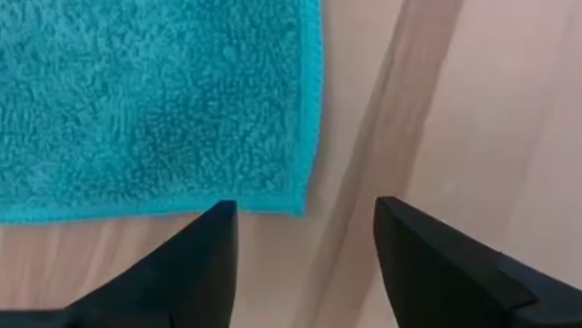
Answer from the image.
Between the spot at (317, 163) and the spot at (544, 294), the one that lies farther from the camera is the spot at (317, 163).
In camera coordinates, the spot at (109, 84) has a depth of one hundred twenty-two millimetres.
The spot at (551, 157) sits one hundred twenty-two millimetres from the camera.
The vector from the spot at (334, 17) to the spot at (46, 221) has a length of ninety-nine millimetres.
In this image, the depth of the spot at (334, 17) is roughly one hundred twenty-two millimetres.
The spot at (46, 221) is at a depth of one hundred twenty-nine millimetres.
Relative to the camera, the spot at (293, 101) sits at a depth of one hundred twenty-three millimetres.
